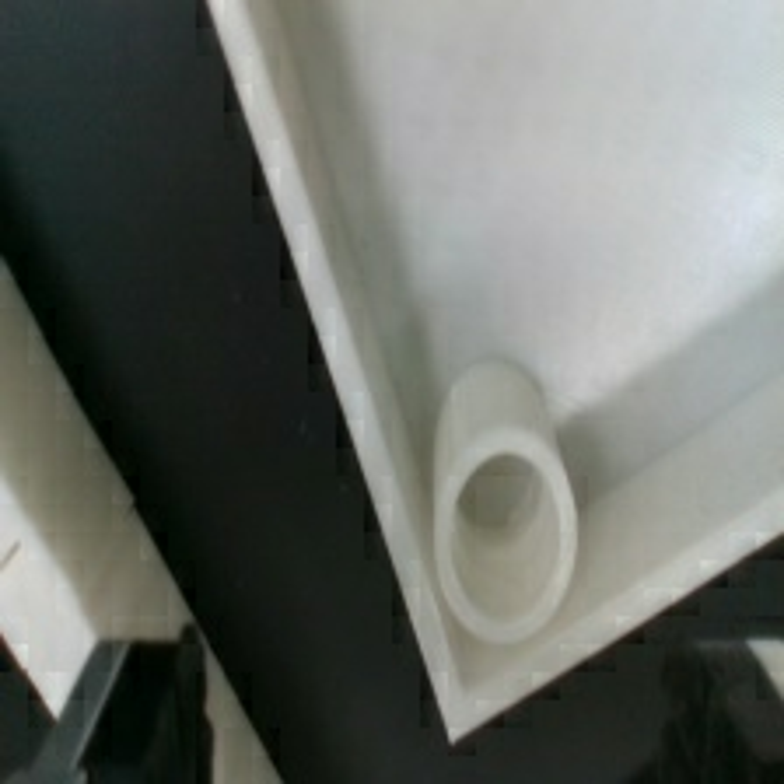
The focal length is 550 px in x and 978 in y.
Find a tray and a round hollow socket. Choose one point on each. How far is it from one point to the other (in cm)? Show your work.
Tray: pixel (526, 211), depth ≈ 13.7 cm
Round hollow socket: pixel (509, 533), depth ≈ 14.9 cm
Gap across the image ≈ 4.7 cm
Depth gap = 14.9 − 13.7 = 1.2 cm
Distance = √(gap across the image² + depth gap²) = √(4.7² + 1.2²) = 4.9 cm
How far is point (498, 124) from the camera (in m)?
0.133
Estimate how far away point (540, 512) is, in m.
0.139
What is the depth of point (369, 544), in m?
0.161
